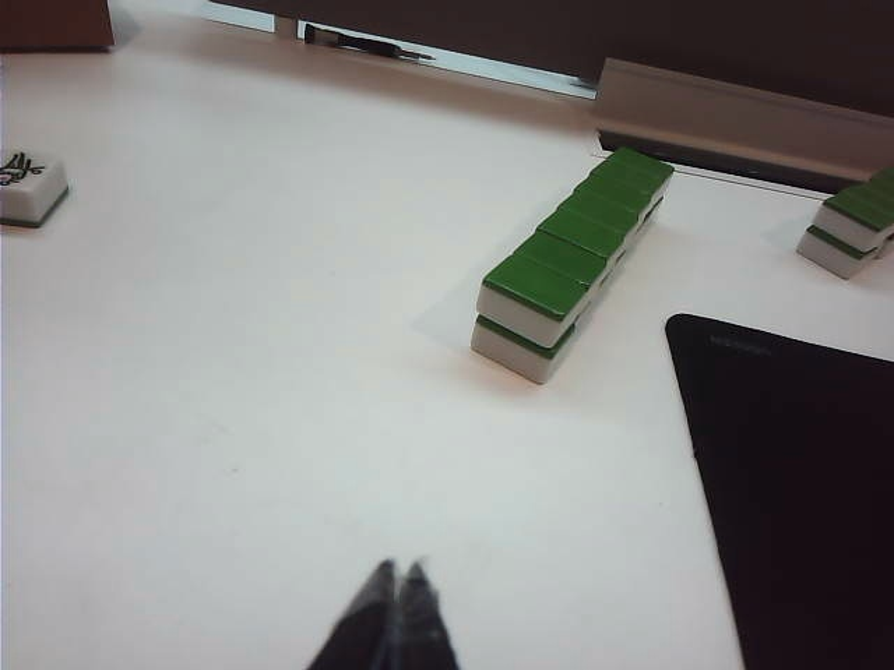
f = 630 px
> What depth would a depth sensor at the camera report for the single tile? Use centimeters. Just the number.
32.7
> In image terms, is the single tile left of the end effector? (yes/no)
Yes
